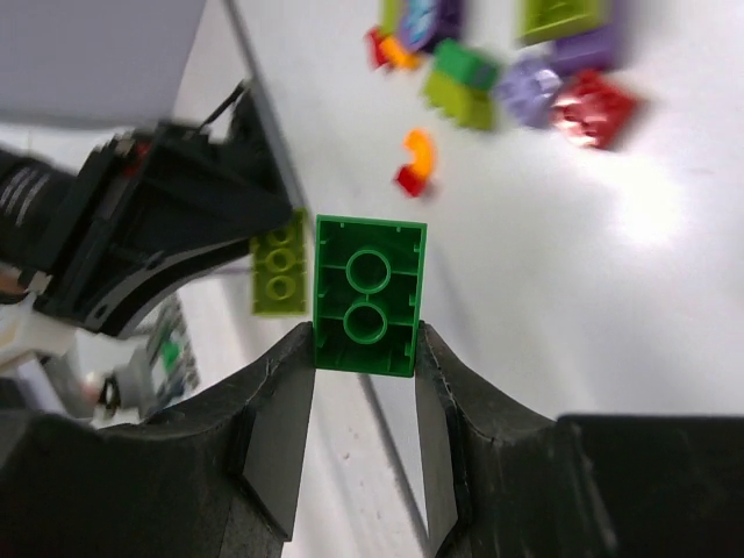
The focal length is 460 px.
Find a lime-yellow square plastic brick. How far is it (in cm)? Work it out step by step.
Pixel: (551, 20)
Opposite edges: (523, 22), (606, 22)
Size in the image = 606 − 523 = 83 px
Real size ≈ 4.1 cm
Depth = focal length × real size ÷ size in the image = 460 × 4.1 ÷ 83 = 22.7 cm
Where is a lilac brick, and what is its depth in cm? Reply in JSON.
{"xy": [528, 87], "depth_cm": 26.7}
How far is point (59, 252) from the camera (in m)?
0.209
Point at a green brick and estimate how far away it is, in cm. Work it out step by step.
Pixel: (367, 258)
Opposite edges: (360, 371), (372, 220)
Size in the image = √((372 − 360)² + (371 − 220)²) = 151 px
Real size ≈ 4.7 cm
Depth = focal length × real size ÷ size in the image = 460 × 4.7 ÷ 151 = 14.3 cm
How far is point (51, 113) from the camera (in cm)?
72.6
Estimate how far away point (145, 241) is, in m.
0.231
